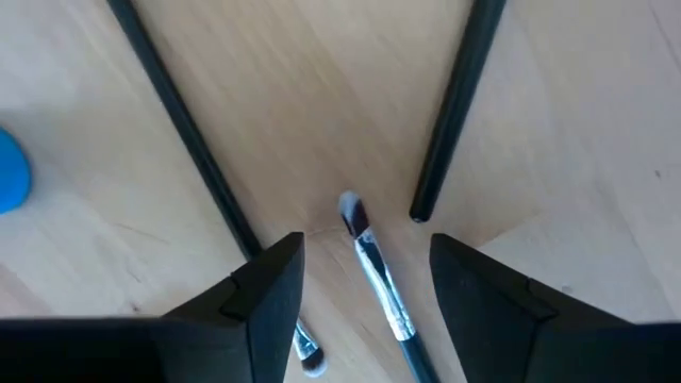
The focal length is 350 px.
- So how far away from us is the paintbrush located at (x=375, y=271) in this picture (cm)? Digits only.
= 11.6
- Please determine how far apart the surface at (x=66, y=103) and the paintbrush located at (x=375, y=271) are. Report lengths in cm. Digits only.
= 11.2
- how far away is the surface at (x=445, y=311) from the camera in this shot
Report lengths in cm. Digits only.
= 9.5
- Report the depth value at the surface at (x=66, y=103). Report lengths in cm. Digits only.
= 10.8
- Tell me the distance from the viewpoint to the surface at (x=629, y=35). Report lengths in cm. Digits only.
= 9.2
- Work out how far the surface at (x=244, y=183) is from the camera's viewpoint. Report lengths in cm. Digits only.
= 11.2
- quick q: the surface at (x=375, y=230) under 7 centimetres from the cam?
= No
